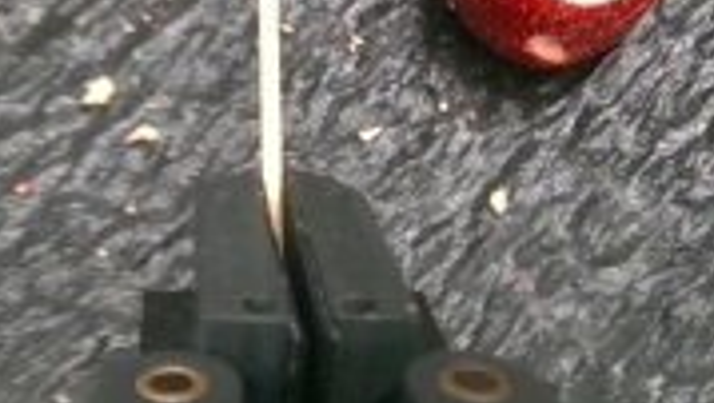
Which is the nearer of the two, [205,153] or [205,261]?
[205,261]

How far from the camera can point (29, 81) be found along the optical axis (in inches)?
4.86

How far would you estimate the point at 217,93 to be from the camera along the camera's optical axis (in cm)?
13.1

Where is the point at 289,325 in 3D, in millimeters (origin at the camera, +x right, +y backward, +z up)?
(-6, -77, -11)

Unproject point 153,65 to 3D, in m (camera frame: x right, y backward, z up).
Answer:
(-0.031, -0.130, 0.021)

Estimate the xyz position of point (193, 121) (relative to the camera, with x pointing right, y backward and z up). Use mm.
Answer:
(-25, -129, 12)

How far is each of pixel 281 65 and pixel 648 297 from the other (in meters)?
0.062

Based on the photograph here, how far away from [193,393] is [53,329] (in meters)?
0.051

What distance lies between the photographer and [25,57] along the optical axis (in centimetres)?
12.4

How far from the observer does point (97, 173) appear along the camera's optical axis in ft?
0.402

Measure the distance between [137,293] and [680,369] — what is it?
75 mm

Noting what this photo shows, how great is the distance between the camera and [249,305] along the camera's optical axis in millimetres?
79

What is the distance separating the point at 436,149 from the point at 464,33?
0.020m

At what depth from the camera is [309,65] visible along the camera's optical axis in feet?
0.445

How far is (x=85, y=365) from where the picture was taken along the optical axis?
4.39 inches

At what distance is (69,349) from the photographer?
0.366ft

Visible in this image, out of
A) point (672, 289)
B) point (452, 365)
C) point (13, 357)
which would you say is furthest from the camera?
point (672, 289)

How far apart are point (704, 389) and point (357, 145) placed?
0.188 ft

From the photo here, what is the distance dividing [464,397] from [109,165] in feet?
0.235

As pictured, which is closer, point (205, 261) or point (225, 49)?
point (205, 261)

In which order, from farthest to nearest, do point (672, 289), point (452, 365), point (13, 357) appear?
point (672, 289), point (13, 357), point (452, 365)

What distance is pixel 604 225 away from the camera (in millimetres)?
136

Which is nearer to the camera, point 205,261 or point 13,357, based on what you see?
point 205,261
